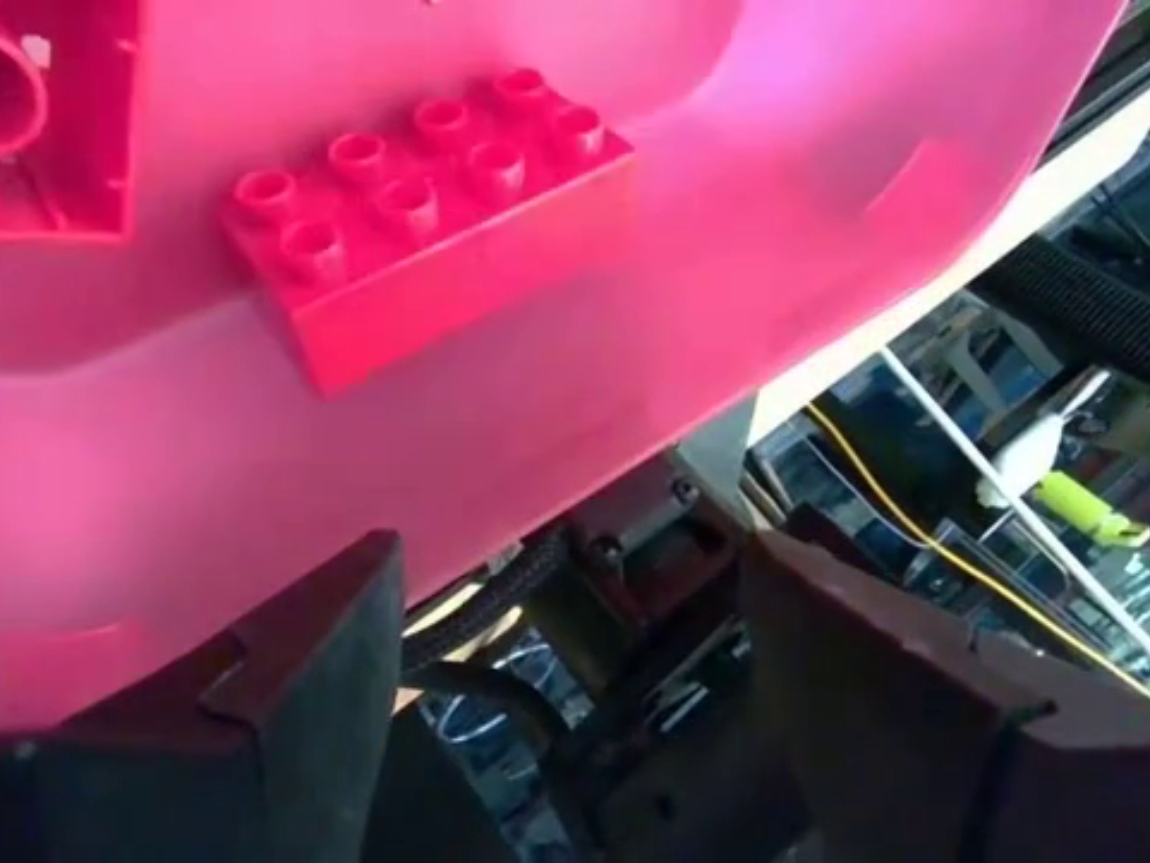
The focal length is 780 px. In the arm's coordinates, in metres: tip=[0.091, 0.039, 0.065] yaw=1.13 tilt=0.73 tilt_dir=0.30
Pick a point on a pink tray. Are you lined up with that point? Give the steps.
Pink tray: pixel (454, 456)
Where the gripper would land, going straight down: (439, 381)
Offset right in the image ≈ -0.003 m
Offset up in the image ≈ -0.007 m
Image right, in the arm's axes = (cos(yaw), sin(yaw)) = (cos(1.13), sin(1.13)) = (0.427, 0.904)
Image up, in the arm's axes = (-sin(yaw), cos(yaw)) = (-0.904, 0.427)
Move = offset right * image right + offset up * image up = -0.003 * (0.427, 0.904) + (-0.007) * (-0.904, 0.427) = (0.005, -0.006) m
Target = tip + move = (0.091, 0.039) + (0.005, -0.006) = (0.096, 0.033) m
Distance to move = sqrt(0.005^2 + (-0.006)^2) = 0.008 m
Lined up (within 0.02 m)? 0.008 < 0.02, so yes
